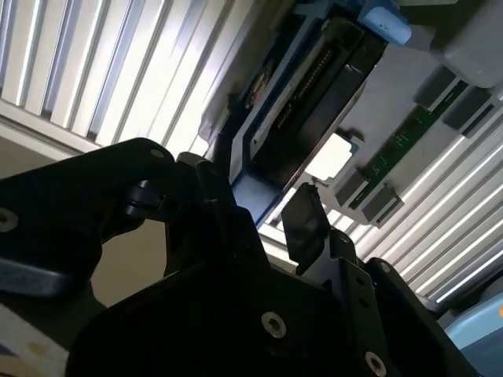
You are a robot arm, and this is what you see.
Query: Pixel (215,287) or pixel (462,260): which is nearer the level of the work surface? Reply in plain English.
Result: Of pixel (215,287) and pixel (462,260), pixel (462,260) is lower.
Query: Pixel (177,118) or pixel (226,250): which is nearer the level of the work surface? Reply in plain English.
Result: The one that's lower is pixel (177,118).
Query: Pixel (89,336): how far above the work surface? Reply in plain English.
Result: Measured up from the work surface, pixel (89,336) is at 23.3 cm.
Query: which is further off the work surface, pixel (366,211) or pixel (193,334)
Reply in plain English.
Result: The one that's higher is pixel (193,334).
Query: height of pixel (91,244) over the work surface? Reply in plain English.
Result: Pixel (91,244) is 21.4 cm above the work surface.
